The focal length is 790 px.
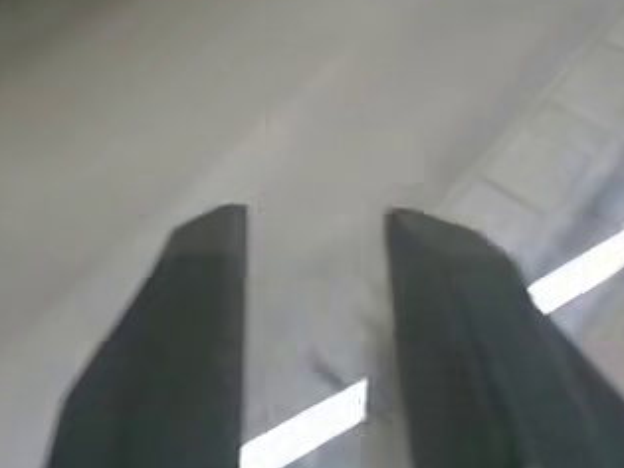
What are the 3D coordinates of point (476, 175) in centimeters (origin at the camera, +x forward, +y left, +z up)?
(14.9, -3.1, 1.1)

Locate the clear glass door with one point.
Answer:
(286, 62)

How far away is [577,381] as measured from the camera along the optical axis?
6.9 cm

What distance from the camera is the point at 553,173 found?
0.483 feet

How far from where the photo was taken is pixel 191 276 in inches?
3.10

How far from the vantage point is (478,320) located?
0.237ft

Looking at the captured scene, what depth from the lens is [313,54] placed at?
0.594ft

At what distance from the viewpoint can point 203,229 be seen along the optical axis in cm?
8.7

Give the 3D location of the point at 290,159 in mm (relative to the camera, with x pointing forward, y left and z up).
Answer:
(158, 5, 15)

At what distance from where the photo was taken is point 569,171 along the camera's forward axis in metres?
0.147

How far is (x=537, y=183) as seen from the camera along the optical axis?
0.146m

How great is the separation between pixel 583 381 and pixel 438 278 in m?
0.016
